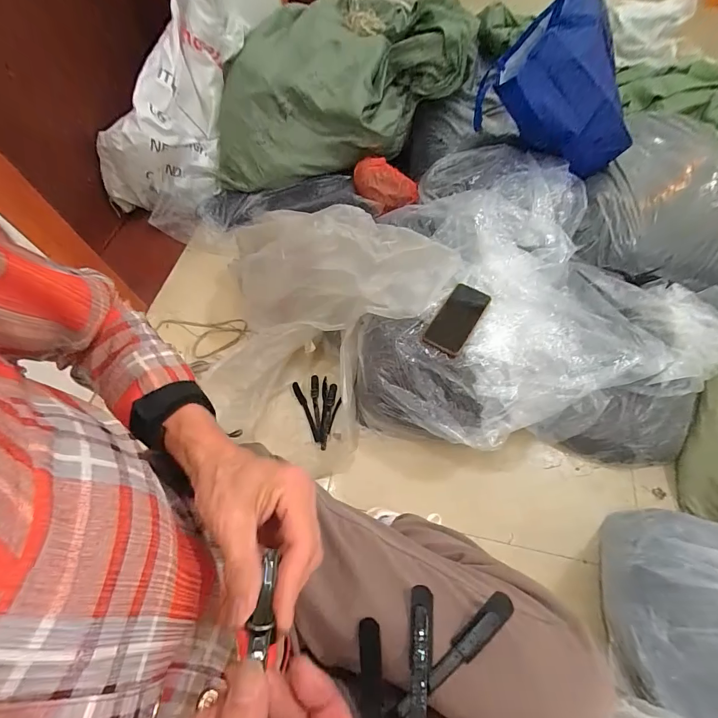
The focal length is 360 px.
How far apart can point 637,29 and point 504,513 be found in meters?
1.954

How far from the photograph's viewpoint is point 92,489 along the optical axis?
0.163 meters

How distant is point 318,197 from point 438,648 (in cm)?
103.7

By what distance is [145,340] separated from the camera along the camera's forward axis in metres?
0.306

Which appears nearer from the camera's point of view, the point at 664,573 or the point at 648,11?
the point at 664,573

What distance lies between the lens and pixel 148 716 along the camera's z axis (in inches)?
6.66

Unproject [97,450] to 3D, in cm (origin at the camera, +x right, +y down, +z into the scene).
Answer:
(-13.1, 4.6, 17.9)

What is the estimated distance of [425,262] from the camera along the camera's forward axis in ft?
2.156

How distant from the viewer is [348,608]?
29.3 cm

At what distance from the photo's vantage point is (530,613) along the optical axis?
29.9 cm

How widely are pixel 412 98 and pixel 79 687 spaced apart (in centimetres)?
128.4

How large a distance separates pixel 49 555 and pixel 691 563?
0.699m

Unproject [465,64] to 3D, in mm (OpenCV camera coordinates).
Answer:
(308, -853, 1035)

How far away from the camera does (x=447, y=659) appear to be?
10.63 inches

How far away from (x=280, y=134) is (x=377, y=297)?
564mm

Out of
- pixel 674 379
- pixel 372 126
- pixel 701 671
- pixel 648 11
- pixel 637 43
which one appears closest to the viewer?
pixel 701 671

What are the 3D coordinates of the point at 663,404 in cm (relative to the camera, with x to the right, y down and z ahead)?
(58.4, 8.7, 68.4)

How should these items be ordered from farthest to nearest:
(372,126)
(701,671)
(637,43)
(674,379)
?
(637,43)
(372,126)
(674,379)
(701,671)

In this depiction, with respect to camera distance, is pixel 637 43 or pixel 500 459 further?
pixel 637 43

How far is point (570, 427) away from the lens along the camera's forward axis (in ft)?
2.075

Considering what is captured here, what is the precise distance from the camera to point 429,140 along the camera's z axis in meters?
1.060

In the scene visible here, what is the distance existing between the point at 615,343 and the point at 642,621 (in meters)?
0.419
